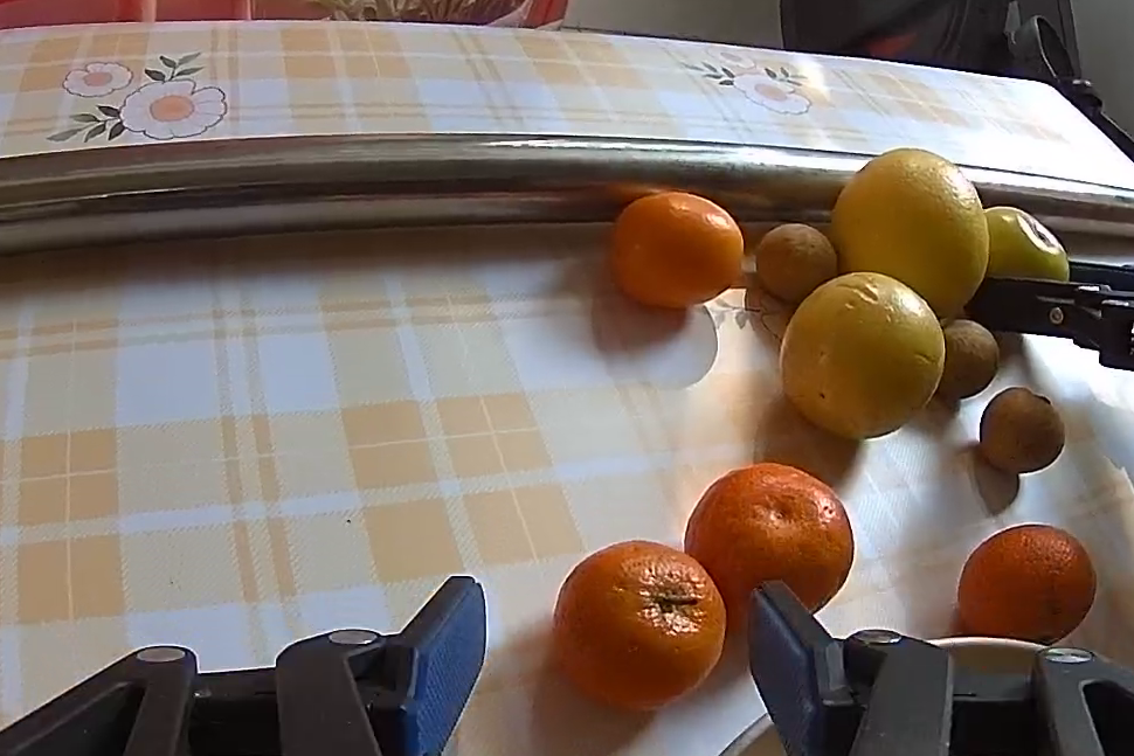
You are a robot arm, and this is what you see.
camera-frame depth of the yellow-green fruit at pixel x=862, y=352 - 22.4 cm
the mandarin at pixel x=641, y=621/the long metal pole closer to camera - The mandarin
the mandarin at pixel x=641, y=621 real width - 3.3 cm
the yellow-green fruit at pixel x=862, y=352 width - 4.6 cm
